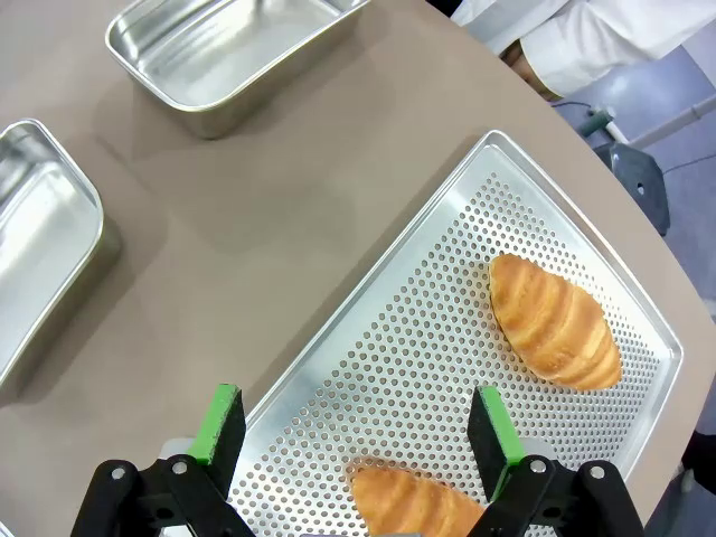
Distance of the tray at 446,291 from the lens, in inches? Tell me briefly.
The camera sees the tray at 446,291 at a depth of 11.1 in.
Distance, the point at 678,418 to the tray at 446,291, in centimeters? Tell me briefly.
From the point at 678,418 to the tray at 446,291 it is 31.8 cm.
